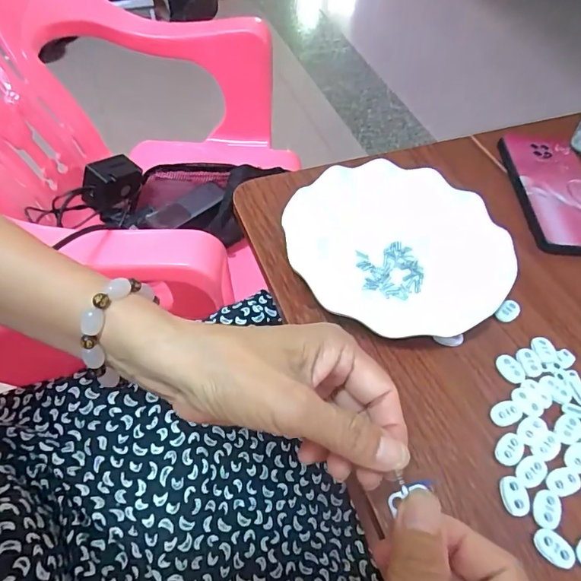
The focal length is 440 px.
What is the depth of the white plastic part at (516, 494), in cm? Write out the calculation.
Opposite edges: (508, 475), (521, 517)
True size ≈ 2.7 cm
Apparent size = sqrt((521 - 508)^2 + (517 - 475)^2) = 44 px
Depth = focal length * true size / apparent size = 440 * 2.7 / 44 = 27.0 cm
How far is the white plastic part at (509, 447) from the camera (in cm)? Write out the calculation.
Opposite edges: (509, 432), (509, 466)
True size ≈ 2.3 cm
Apparent size = 466 - 432 = 34 px
Depth = focal length * true size / apparent size = 440 * 2.3 / 34 = 29.8 cm
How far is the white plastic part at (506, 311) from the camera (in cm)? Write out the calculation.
Opposite edges: (516, 302), (500, 322)
True size ≈ 2.1 cm
Apparent size = sqrt((516 - 500)^2 + (322 - 302)^2) = 26 px
Depth = focal length * true size / apparent size = 440 * 2.1 / 26 = 35.5 cm
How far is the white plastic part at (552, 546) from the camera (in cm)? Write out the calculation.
Opposite edges: (535, 532), (573, 566)
True size ≈ 3.0 cm
Apparent size = sqrt((573 - 535)^2 + (566 - 532)^2) = 51 px
Depth = focal length * true size / apparent size = 440 * 3.0 / 51 = 25.9 cm
